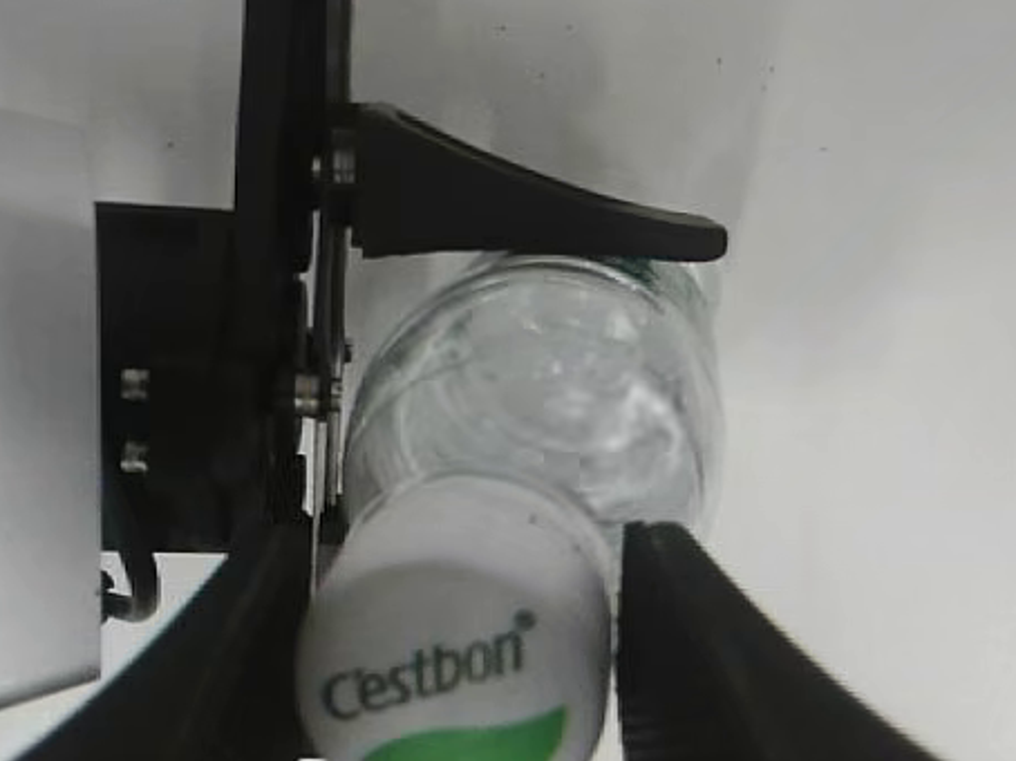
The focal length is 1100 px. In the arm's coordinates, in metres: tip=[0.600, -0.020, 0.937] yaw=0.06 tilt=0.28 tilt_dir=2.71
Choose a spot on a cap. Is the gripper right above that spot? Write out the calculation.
Cap: pixel (462, 641)
Going straight down, the gripper lands at: (468, 605)
Error right in the picture ≈ 0.004 m
Error up in the picture ≈ 0.007 m (as if seen from straight overhead; perspective puts the point's pixel below the landing spot)
Picture right, in the arm's axes = (cos(yaw), sin(yaw)) = (cos(0.06), sin(0.06)) = (0.998, 0.060)
Picture up, in the arm's axes = (-sin(yaw), cos(yaw)) = (-0.060, 0.998)
Move = error right · picture right + error up · picture up = 0.004 · (0.998, 0.060) + 0.007 · (-0.060, 0.998) = (0.004, 0.007) m
Target = tip + move = (0.600, -0.020) + (0.004, 0.007) = (0.604, -0.013) m
Length of the move = √(0.004² + 0.007²) = 0.008 m
Lined up (within 0.02 m)? 0.008 < 0.02, so yes
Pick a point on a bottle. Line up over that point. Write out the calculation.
Bottle: pixel (540, 383)
Going straight down, the gripper lands at: (468, 605)
Error right in the picture ≈ 0.002 m
Error up in the picture ≈ 0.014 m
Picture right, in the arm's axes = (cos(yaw), sin(yaw)) = (cos(0.06), sin(0.06)) = (0.998, 0.060)
Picture up, in the arm's axes = (-sin(yaw), cos(yaw)) = (-0.060, 0.998)
Move = error right · picture right + error up · picture up = 0.002 · (0.998, 0.060) + 0.014 · (-0.060, 0.998) = (0.001, 0.014) m
Target = tip + move = (0.600, -0.020) + (0.001, 0.014) = (0.601, -0.006) m
Length of the move = √(0.001² + 0.014²) = 0.014 m
Lined up already (within 0.02 m)? 0.014 < 0.02, so yes
